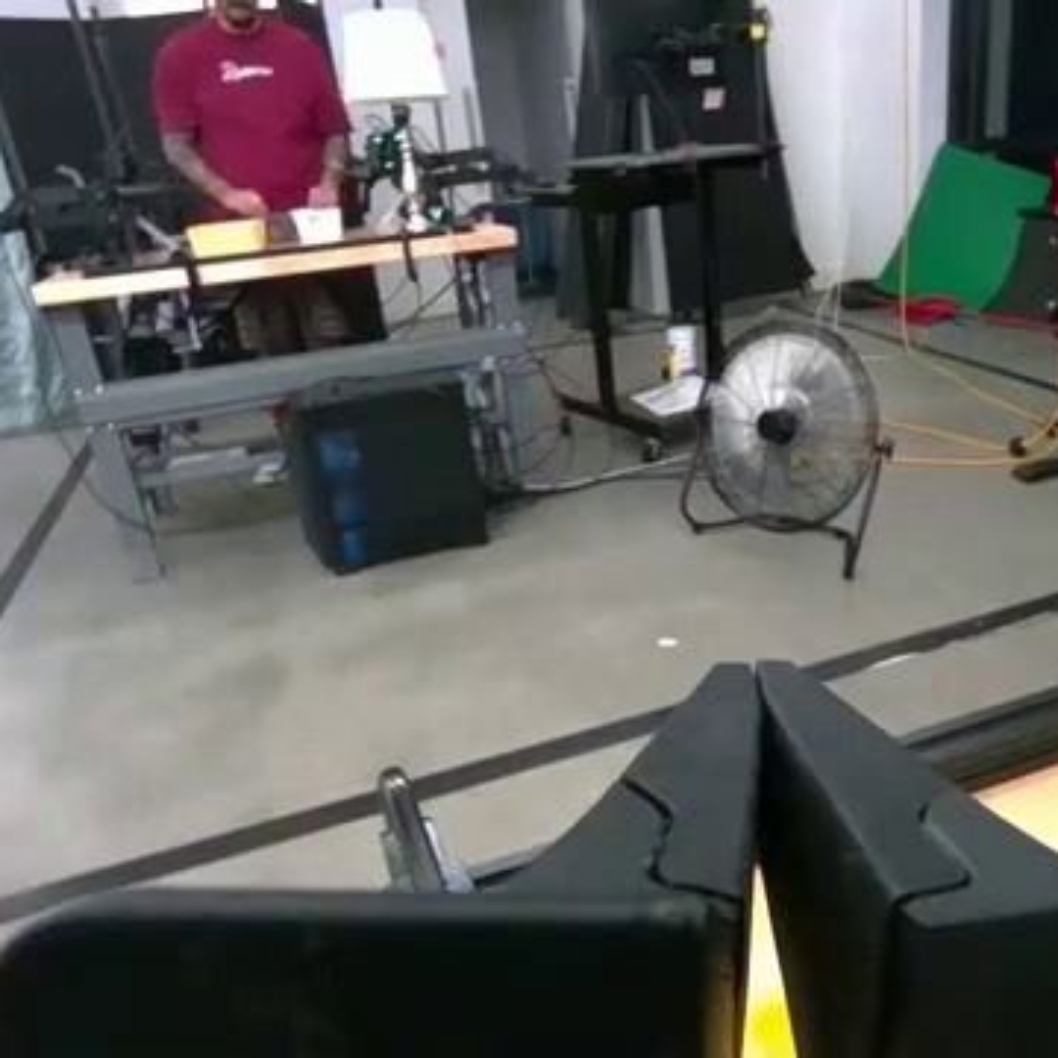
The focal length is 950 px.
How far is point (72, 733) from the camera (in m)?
1.951
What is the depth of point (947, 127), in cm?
456.5
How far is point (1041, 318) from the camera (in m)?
4.208
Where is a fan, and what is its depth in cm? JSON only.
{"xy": [789, 445], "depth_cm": 232.4}
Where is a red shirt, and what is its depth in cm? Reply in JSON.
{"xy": [248, 92], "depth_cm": 245.7}
